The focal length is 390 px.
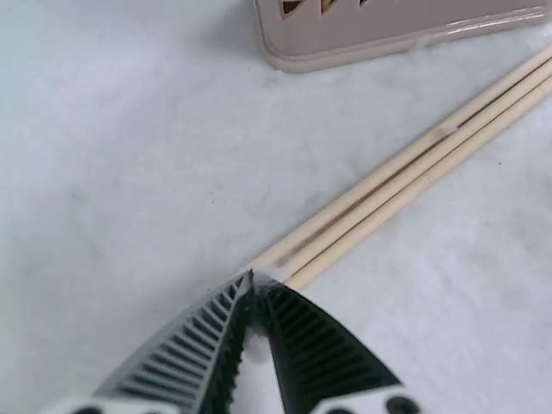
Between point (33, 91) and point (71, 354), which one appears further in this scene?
point (33, 91)

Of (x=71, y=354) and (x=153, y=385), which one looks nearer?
(x=153, y=385)

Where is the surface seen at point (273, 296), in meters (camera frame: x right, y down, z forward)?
(-0.001, 0.027, 0.119)

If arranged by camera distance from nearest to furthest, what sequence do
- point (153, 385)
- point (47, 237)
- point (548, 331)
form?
point (153, 385) → point (548, 331) → point (47, 237)

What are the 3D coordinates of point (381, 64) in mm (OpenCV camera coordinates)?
(47, -64, 172)

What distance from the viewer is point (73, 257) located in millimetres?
157

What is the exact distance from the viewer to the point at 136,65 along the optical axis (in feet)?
0.614

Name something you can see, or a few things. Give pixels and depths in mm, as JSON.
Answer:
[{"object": "loose chopsticks", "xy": [405, 168], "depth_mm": 152}]

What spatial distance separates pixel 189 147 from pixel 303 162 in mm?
50

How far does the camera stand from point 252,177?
0.160 metres

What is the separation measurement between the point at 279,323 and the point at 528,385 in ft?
0.277

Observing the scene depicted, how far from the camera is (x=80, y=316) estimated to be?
148 mm

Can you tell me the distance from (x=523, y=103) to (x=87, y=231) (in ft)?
0.601

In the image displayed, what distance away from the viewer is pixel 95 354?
5.62 inches

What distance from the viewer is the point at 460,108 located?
0.160 meters

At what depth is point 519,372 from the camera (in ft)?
0.411

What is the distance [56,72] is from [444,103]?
0.181 meters

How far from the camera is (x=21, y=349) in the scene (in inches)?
5.78
